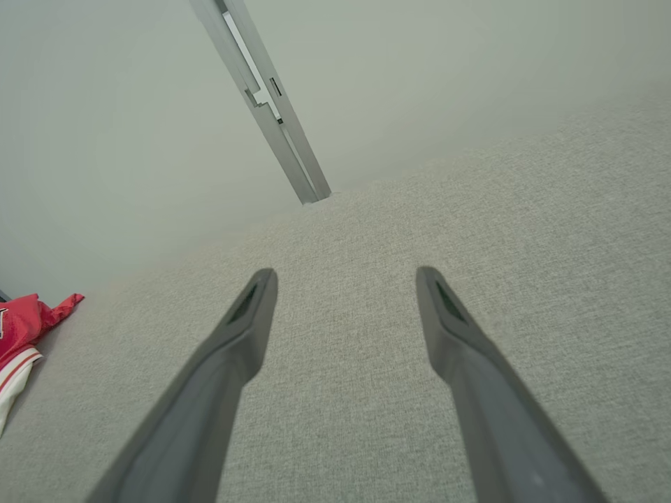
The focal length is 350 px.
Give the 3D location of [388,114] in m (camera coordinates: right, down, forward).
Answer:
(0.105, -0.268, 0.673)

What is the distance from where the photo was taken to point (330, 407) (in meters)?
0.209

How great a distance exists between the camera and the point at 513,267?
0.235m

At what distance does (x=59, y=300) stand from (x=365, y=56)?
42.26 inches

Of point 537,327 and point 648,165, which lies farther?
point 648,165

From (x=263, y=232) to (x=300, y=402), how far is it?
258 millimetres

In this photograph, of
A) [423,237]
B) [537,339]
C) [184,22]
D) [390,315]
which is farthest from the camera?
[184,22]

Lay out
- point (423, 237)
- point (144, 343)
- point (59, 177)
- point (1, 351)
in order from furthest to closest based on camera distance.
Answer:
point (59, 177), point (1, 351), point (144, 343), point (423, 237)

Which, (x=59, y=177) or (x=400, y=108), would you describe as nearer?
(x=400, y=108)

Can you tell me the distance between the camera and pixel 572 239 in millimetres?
234

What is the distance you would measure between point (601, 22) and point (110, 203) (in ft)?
3.462

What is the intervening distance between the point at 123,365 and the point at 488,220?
0.360 m

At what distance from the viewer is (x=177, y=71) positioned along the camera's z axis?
638 mm

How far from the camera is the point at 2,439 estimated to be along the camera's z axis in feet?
1.060

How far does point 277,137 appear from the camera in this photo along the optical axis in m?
0.708

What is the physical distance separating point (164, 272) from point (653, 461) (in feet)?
1.637

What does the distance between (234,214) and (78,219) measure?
0.397 meters

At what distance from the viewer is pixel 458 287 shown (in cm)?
23.8

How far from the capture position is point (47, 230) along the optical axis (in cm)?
85.5

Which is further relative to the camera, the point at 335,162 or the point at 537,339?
the point at 335,162

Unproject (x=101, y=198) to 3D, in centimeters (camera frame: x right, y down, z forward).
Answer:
(-55.1, -12.4, 79.9)

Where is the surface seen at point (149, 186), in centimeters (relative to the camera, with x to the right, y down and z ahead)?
(-42.2, -14.8, 77.6)

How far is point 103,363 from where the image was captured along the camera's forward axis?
345 mm
